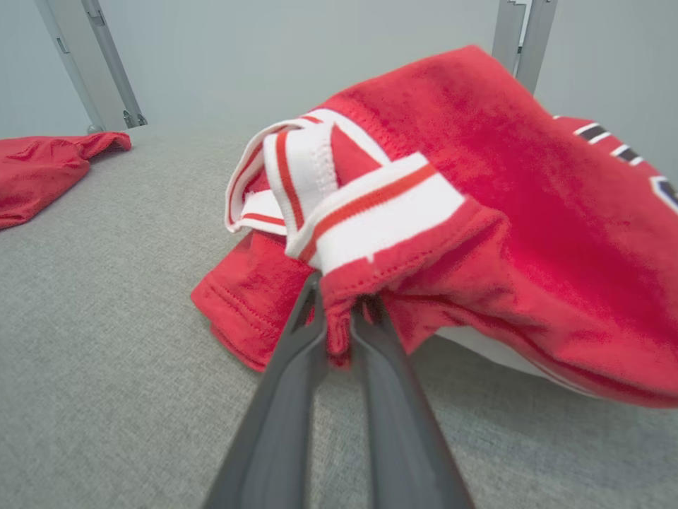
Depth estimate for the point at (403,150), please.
Looks like 0.128 m.

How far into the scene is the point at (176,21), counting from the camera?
Close to 0.772 m.

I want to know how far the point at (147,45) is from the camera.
0.857 m from the camera.

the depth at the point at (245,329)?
Estimated at 0.158 m.

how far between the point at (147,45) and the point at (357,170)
That's roughly 1.044 m.

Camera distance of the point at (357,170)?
0.096 m from the camera.

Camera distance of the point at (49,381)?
It's about 0.175 m away.

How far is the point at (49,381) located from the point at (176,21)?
It's about 0.877 m.

